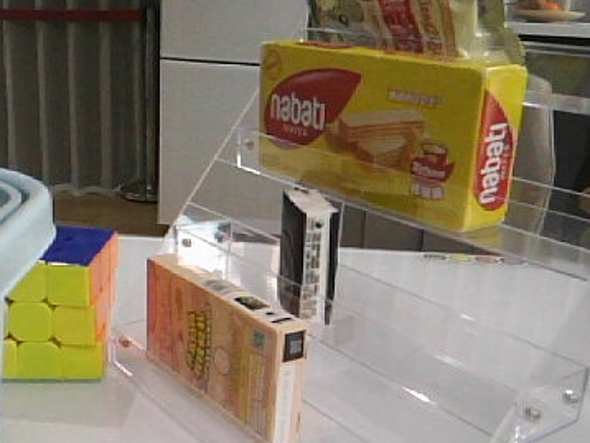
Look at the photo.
width across the orange box at x=404, y=132 (inches) = 3.6
the orange box at x=404, y=132 distance from lens (inches) = 18.8
